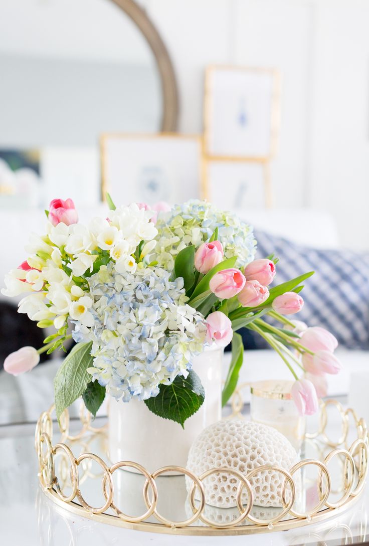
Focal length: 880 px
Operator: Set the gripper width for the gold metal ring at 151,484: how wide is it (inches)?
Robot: Approx. 3 inches
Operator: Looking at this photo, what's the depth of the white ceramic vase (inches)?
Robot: Approx. 44 inches
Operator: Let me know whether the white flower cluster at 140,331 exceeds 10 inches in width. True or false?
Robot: False
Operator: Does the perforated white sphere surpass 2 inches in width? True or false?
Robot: True
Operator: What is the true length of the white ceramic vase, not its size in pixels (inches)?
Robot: Approx. 7 inches
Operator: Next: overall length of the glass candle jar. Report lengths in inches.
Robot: Approx. 4 inches
